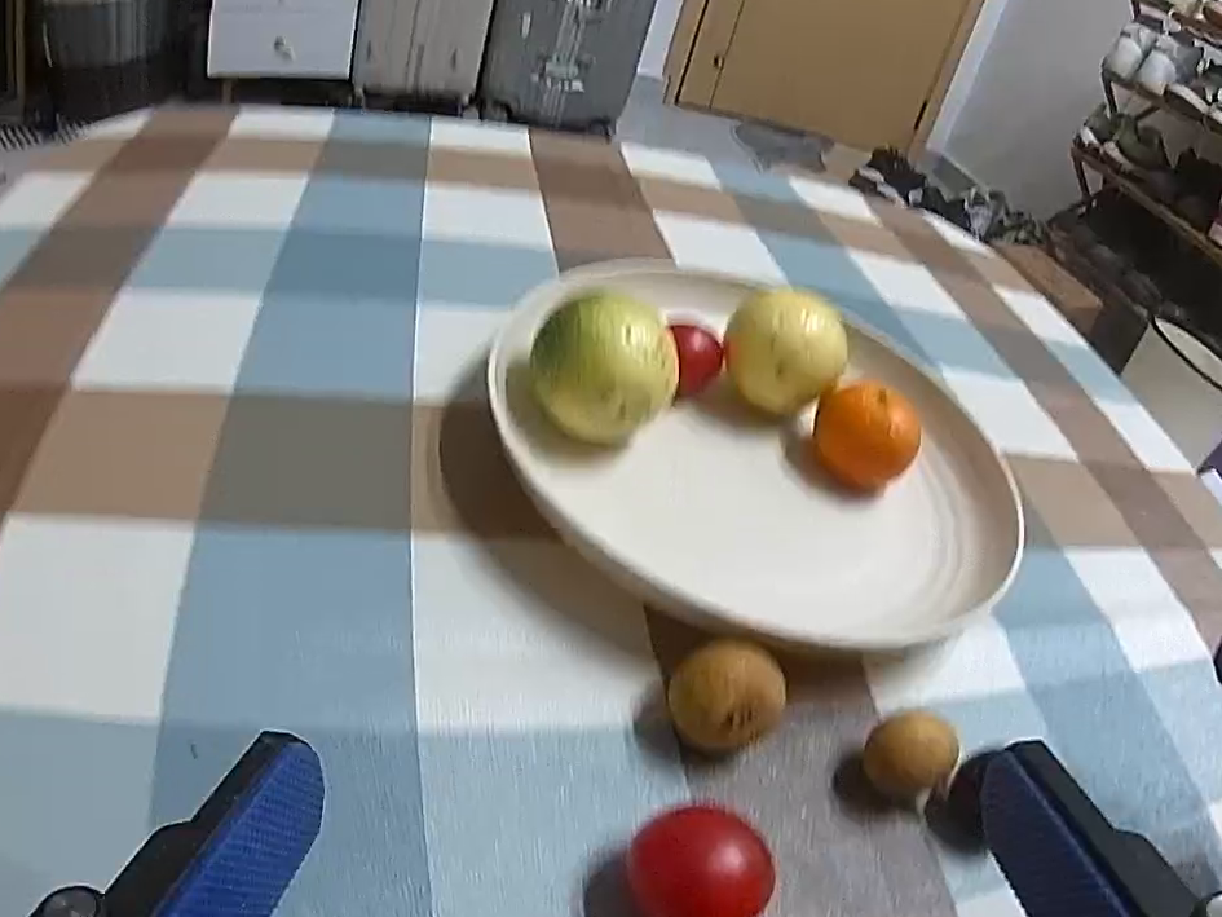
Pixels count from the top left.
Please state which is smaller in reality, the green-yellow fruit at (605, 367) or the small brown fruit at (727, 695).
Answer:
The small brown fruit.
What camera-frame translation would place the white plate at (713, 514) exactly where the green-yellow fruit at (605, 367) is (left/right, up/down, forward/back)?
Answer:
0.034m to the left, 0.044m up and 0.023m back.
Picture-wise, is the white plate at (713, 514) up or down from the small red tomato at (698, 871)?
Answer:
Up.
To land on the small brown fruit at (727, 695), should the green-yellow fruit at (605, 367) move up or down on screen?
Answer:
Down.
To reach the small red tomato at (698, 871), which is stationary, would the green-yellow fruit at (605, 367) move closer to the camera or farther from the camera?
Answer:
Closer.
